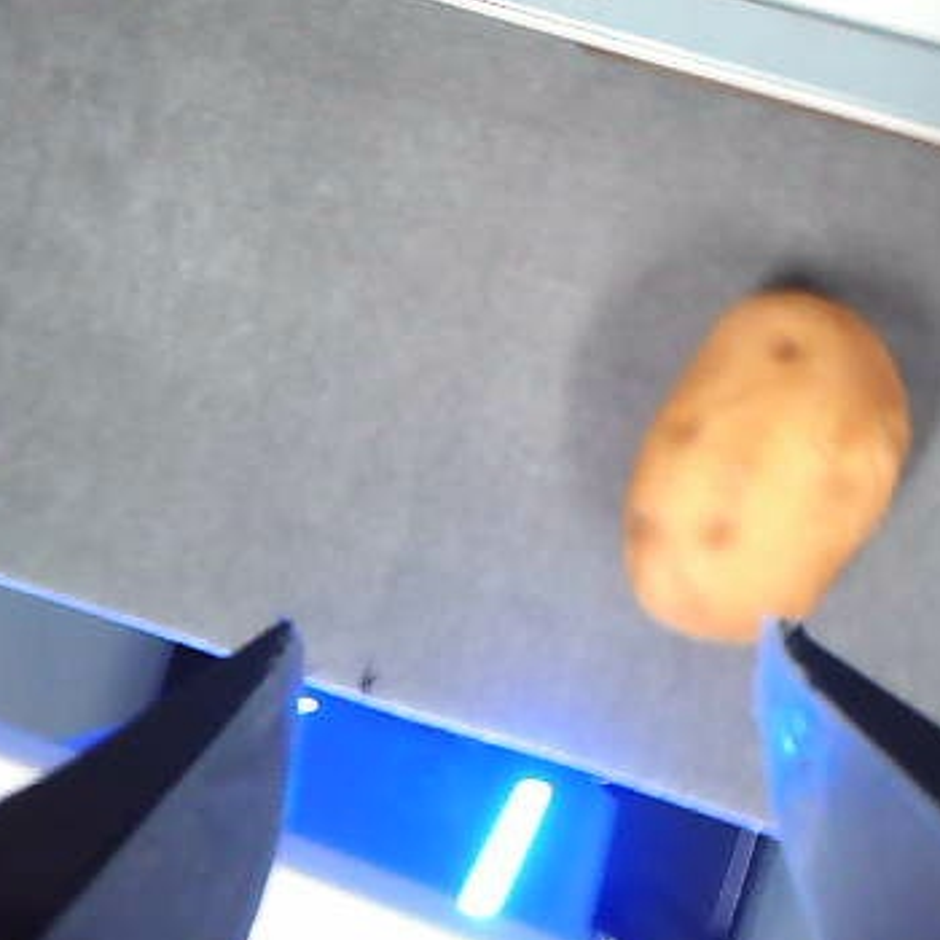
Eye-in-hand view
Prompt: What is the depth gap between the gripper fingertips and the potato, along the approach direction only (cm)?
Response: About 15.4cm.

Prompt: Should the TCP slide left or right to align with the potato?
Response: Right.

